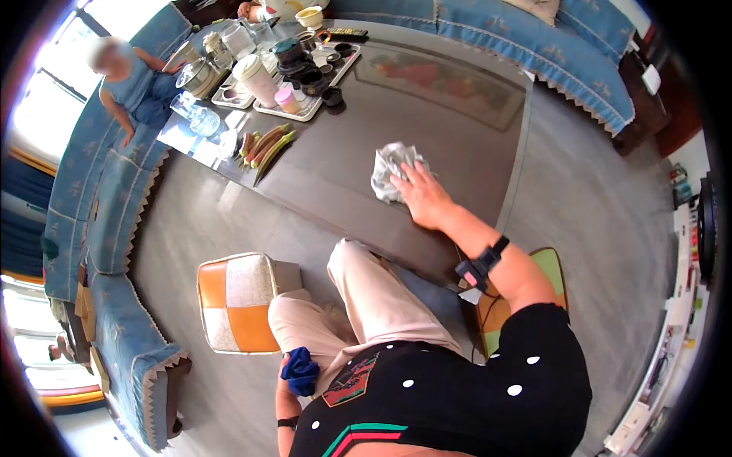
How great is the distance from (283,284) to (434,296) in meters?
0.602

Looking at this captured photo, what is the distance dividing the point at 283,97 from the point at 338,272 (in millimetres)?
485

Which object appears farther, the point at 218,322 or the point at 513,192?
the point at 218,322

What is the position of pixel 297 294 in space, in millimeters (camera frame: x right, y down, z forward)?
(-230, 241, 846)

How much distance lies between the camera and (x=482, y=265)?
1.238ft

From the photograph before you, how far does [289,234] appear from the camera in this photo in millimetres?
1084

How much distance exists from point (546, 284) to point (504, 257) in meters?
0.097

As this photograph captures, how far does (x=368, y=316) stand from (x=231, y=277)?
0.477 m

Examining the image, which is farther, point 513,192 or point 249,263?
point 249,263

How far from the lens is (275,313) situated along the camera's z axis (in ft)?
1.947

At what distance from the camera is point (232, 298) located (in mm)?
673

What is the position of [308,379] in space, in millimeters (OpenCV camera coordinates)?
(-117, 347, 459)

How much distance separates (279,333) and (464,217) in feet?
1.769

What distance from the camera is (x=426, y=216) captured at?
1.462 feet

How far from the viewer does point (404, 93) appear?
1654mm

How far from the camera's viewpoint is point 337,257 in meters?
0.576

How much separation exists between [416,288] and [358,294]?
0.479 m

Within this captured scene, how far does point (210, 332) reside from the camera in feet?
2.281

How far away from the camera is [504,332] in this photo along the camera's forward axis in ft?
1.623

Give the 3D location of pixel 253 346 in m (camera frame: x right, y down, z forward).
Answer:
(-0.358, 0.394, 0.673)
